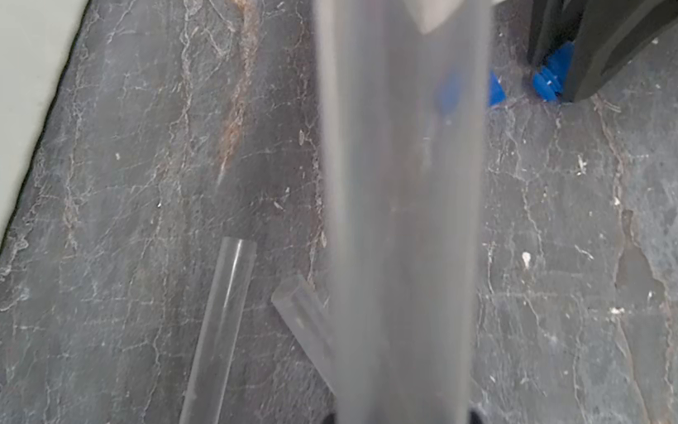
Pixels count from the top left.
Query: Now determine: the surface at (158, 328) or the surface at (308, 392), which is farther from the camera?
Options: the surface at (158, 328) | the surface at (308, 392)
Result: the surface at (158, 328)
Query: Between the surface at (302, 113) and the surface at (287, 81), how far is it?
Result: 1.9 cm
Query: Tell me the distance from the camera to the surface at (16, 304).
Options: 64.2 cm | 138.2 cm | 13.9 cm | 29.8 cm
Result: 29.8 cm
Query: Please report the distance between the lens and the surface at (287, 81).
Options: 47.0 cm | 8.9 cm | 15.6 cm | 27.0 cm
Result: 27.0 cm
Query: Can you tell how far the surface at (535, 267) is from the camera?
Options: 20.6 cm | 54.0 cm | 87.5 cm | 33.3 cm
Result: 20.6 cm
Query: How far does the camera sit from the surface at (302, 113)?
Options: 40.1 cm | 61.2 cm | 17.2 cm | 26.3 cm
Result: 26.3 cm
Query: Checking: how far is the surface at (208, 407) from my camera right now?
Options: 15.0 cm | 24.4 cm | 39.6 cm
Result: 24.4 cm
